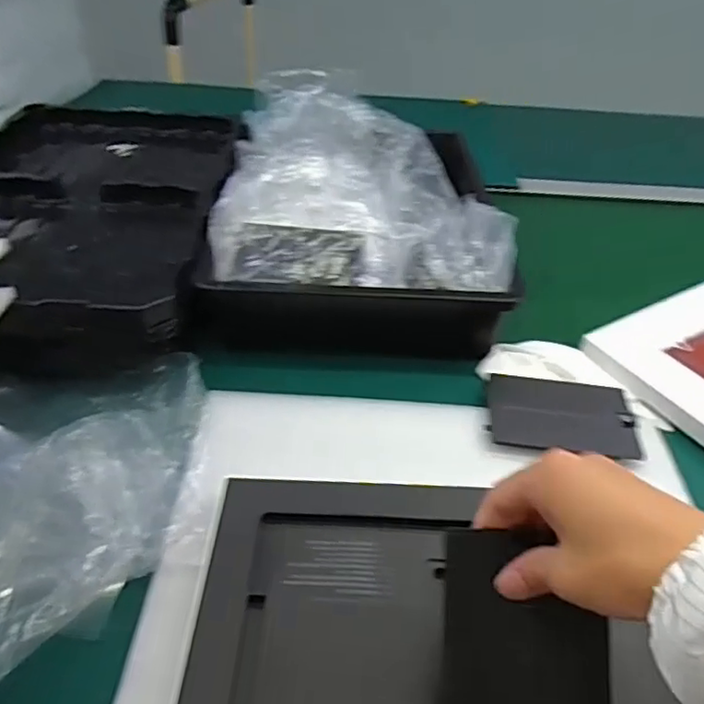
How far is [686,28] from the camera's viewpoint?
2334 millimetres

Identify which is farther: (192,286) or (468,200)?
(468,200)

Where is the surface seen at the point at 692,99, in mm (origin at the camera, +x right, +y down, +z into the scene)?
(1359, -1010, 2444)

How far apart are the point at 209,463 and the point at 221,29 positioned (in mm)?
1211

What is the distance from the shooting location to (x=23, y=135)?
0.776 m

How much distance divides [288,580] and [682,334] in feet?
1.440

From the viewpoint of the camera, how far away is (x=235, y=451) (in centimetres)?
46.5

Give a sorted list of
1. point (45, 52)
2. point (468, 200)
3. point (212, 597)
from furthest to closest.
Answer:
point (45, 52) > point (468, 200) > point (212, 597)

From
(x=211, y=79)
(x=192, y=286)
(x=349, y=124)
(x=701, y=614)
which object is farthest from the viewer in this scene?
(x=211, y=79)

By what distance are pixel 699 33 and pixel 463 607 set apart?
2.724 metres

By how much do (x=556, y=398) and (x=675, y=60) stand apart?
247.4 centimetres

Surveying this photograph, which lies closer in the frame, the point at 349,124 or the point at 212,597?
the point at 212,597

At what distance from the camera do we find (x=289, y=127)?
2.571 ft

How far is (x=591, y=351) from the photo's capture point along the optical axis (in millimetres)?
572

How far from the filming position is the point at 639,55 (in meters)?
2.468

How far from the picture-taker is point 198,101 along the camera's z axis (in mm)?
1114

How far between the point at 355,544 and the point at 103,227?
0.438 metres

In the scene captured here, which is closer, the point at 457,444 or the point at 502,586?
the point at 502,586

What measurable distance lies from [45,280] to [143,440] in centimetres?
17.2

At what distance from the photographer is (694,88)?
2.426 m

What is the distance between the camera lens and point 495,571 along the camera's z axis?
30.9cm

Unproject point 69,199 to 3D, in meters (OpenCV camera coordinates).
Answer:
(-0.315, -0.170, 0.682)

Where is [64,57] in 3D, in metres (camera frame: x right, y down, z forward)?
(-0.492, -0.504, 1.048)
